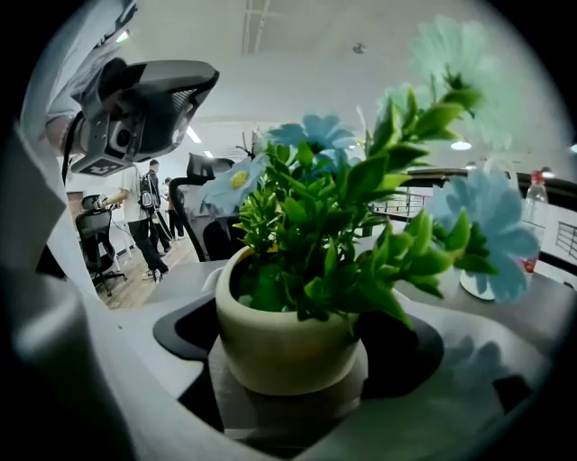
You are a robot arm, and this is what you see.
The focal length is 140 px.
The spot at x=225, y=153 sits 223 inches from the camera.
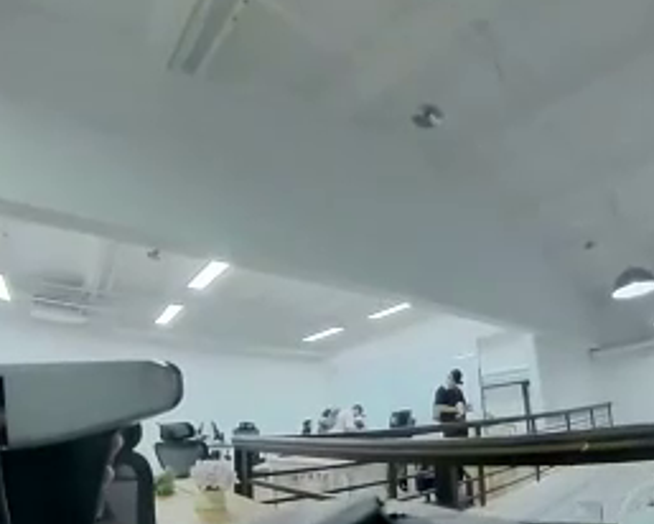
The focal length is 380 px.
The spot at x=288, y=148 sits 115 inches from the camera.
